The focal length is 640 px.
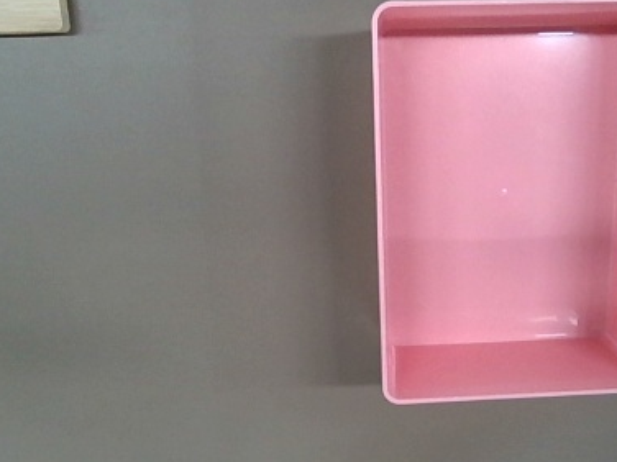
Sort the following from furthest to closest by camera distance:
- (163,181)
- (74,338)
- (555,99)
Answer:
(74,338) > (163,181) > (555,99)

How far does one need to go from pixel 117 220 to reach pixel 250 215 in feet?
0.403

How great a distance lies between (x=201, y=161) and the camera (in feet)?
1.952

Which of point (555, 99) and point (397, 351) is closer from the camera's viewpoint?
point (555, 99)

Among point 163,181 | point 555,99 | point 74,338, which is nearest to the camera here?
point 555,99

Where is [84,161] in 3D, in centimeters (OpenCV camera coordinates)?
(-20.0, -6.2, 60.2)

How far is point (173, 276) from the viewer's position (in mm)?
621

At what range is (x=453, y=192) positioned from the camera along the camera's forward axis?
23.07 inches

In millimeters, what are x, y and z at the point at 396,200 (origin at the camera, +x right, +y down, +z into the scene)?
(83, -28, 590)

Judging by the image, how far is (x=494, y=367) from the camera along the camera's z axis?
0.564 metres

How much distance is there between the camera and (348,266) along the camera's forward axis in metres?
0.608

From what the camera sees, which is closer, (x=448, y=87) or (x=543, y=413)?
(x=448, y=87)

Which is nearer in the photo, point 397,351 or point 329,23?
point 329,23

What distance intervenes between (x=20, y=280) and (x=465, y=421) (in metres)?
0.457

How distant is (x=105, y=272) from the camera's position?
2.047ft

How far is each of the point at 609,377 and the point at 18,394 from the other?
568 mm

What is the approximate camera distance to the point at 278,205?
59.9cm

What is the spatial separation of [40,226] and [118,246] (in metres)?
0.073

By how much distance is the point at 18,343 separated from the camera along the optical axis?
64.5 cm

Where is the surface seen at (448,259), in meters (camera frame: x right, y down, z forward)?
(0.136, 0.028, 0.600)

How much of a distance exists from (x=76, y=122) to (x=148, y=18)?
11.2 centimetres

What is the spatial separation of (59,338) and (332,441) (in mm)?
288

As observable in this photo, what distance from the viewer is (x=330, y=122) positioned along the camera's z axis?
579mm
